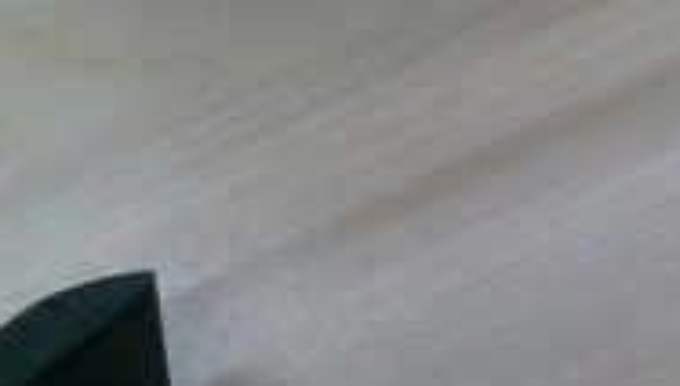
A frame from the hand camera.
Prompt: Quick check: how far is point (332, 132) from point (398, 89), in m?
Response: 0.018 metres

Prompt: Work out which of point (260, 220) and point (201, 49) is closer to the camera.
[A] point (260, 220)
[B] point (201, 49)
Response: A

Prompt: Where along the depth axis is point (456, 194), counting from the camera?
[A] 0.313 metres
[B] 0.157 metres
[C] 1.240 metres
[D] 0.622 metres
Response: B

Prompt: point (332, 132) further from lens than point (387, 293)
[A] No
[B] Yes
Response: B

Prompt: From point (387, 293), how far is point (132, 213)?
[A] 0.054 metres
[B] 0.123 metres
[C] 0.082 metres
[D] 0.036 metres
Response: A

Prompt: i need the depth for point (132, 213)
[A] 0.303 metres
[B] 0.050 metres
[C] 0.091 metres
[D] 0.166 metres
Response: D

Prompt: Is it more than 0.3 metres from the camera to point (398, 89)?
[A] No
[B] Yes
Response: A

